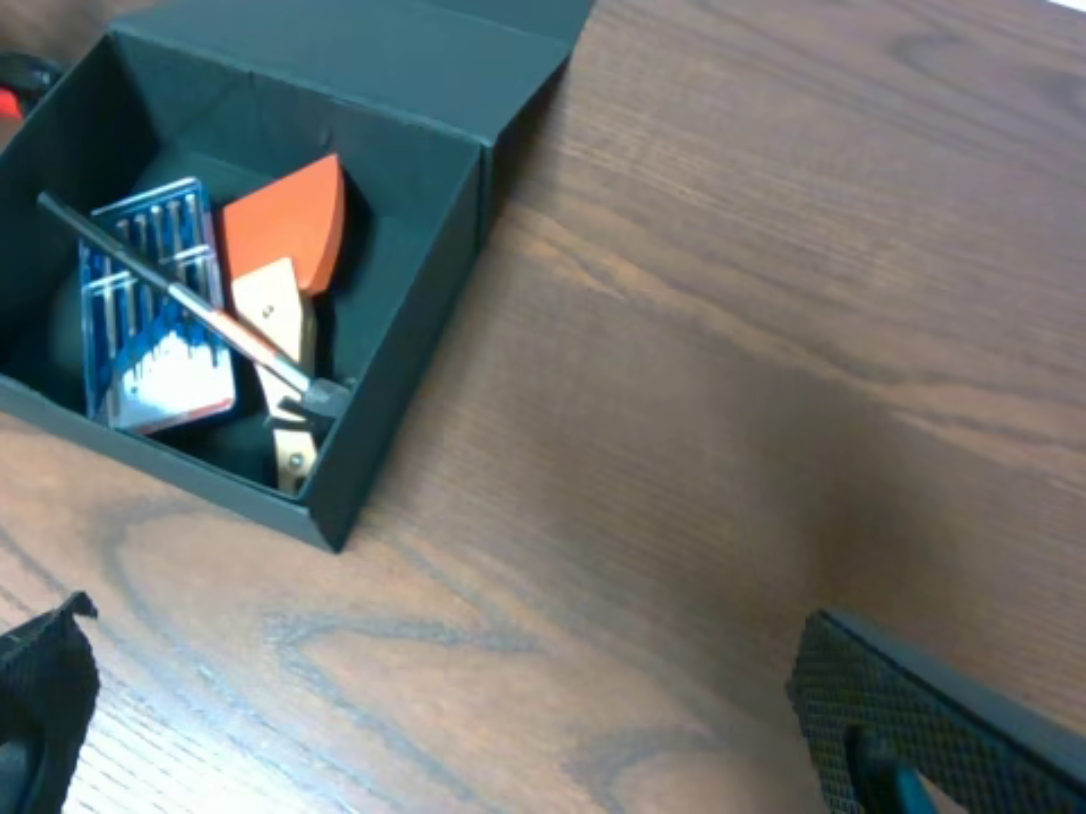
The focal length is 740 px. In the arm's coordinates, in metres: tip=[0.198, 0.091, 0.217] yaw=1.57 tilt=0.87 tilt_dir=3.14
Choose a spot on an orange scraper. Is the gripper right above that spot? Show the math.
Orange scraper: at (279, 238)
Going straight down, the gripper lands at: (438, 728)
Offset right in the image ~ -0.079 m
Offset up in the image ~ 0.218 m
Image right, in the arm's axes = (cos(yaw), sin(yaw)) = (cos(1.57), sin(1.57)) = (0.001, 1.000)
Image up, in the arm's axes = (-sin(yaw), cos(yaw)) = (-1.000, 0.001)
Move = offset right * image right + offset up * image up = -0.079 * (0.001, 1.000) + 0.218 * (-1.000, 0.001) = (-0.218, -0.079) m
New position = tip + move = (0.198, 0.091) + (-0.218, -0.079) = (-0.020, 0.012) m
Length of the move = sqrt((-0.218)**2 + (-0.079)**2) = 0.232 m
Lined up (within 0.02 m)? 0.232 >= 0.02, so no
